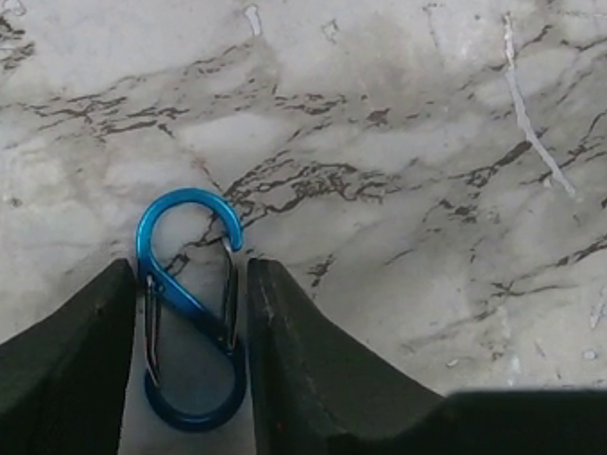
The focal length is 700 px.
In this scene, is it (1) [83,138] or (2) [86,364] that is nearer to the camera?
(2) [86,364]

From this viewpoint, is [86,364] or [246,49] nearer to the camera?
[86,364]

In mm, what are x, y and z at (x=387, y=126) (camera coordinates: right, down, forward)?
(18, -22, 157)

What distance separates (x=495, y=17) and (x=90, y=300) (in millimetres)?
107

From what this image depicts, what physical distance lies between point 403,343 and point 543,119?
0.059 meters

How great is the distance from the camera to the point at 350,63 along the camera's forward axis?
0.155 m

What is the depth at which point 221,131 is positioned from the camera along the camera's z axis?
0.151 metres

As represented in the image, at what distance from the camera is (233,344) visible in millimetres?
154

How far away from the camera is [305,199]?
155 mm

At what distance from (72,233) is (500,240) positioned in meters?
0.094

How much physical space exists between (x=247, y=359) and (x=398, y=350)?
33 millimetres

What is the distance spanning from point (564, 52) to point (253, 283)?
8.9 centimetres

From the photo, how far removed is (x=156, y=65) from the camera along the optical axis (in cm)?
14.8

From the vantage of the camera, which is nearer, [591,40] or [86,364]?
[86,364]

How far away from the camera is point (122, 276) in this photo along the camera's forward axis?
128 millimetres

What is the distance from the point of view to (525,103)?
0.528ft

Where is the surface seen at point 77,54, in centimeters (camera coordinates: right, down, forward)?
(-4.9, -3.7, 14.6)

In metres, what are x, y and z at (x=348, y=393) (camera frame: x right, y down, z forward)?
(0.005, 0.018, 0.080)

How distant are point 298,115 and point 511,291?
0.062 metres

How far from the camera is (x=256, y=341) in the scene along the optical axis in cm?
12.4

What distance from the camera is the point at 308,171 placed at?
155 mm
